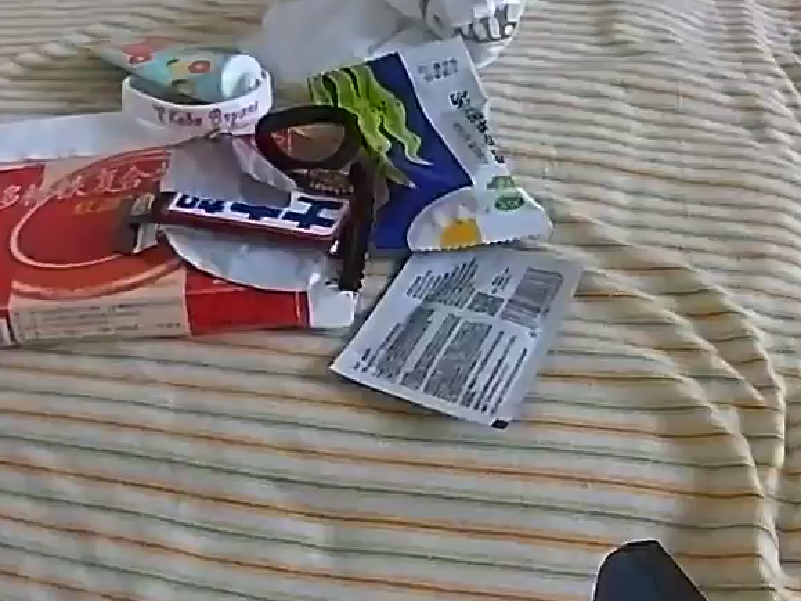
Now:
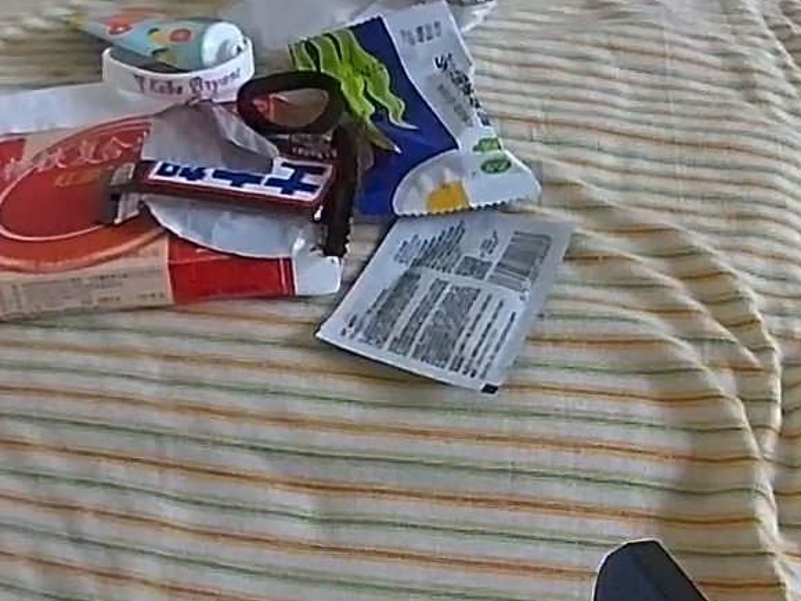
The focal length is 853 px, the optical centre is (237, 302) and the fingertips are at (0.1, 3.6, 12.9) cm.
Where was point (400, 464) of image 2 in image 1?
[411, 496]
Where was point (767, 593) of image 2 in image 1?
out of view
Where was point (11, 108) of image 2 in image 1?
[31, 134]
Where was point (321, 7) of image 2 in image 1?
[339, 41]
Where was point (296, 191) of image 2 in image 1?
[313, 226]
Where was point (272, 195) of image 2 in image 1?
[290, 229]
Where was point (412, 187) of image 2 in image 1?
[427, 223]
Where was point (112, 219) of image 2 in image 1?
[131, 248]
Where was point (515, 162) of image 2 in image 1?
[528, 199]
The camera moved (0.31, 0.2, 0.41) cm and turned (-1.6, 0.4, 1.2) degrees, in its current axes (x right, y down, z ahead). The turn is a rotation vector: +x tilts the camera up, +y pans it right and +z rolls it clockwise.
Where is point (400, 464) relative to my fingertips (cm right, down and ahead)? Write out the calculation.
Same point in image 1: (411, 496)
Lens distortion: small
Corrected for the turn = (411, 496) rotated by (1.6, -0.4, -1.2) degrees = (408, 467)
Disparity in x = 408 - 400 = 8 px, too small to triangulate
Estimated depth: about 23.1 cm
Right of the camera = (x - centre x) * depth / focal length = (400 - 237) * 23.1 / 853 = 4.4 cm
Down from the camera = (y - centre y) * depth / focal length = (464 - 302) * 23.1 / 853 = 4.4 cm
From the fingertips = (right, down, depth) - fingertips = (4.4, 4.4, 23.1) - (0.1, 3.6, 12.9) = (4.3, 0.8, 10.2) cm
Between the fingers? no
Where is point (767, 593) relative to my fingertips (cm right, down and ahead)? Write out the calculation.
Same point in image 1: out of view, so can't triangulate
Estimated depth: about 18.4 cm
Right of the camera: about 14.0 cm
Down from the camera: about 7.7 cm
From the fingertips = (right, down, depth) - fingertips = (14.0, 7.7, 18.4) - (0.1, 3.6, 12.9) = (13.9, 4.1, 5.5) cm
Between the fingers? no
